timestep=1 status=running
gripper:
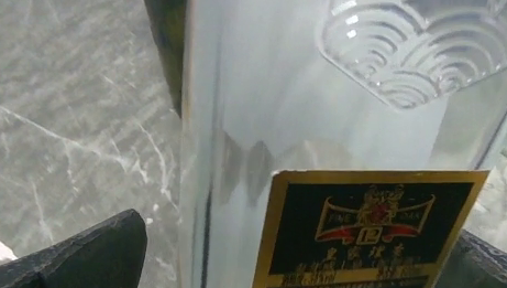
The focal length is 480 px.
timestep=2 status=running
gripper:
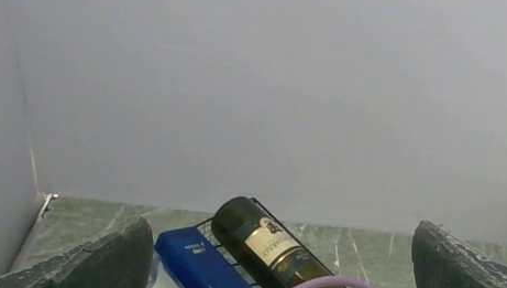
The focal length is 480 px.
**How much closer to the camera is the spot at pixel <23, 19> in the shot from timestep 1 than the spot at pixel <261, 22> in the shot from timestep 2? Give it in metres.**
0.223

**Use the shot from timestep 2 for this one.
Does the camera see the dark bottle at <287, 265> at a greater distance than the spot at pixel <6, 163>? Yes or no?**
no

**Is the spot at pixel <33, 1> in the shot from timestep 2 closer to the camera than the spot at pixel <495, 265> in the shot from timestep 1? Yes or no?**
no

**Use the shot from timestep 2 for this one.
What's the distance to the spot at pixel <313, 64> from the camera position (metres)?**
0.716

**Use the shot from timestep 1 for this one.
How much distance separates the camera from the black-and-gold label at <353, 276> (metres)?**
0.091

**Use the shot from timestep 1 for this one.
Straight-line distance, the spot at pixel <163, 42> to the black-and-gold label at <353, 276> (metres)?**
0.242

